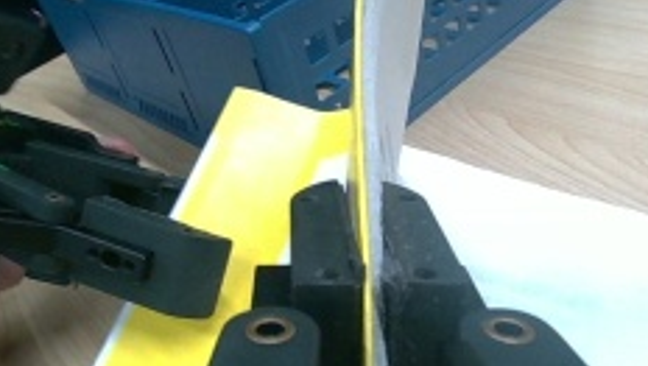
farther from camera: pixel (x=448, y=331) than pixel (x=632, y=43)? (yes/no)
no
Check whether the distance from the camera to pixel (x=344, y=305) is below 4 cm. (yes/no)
no
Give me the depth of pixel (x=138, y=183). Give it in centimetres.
21.3 cm
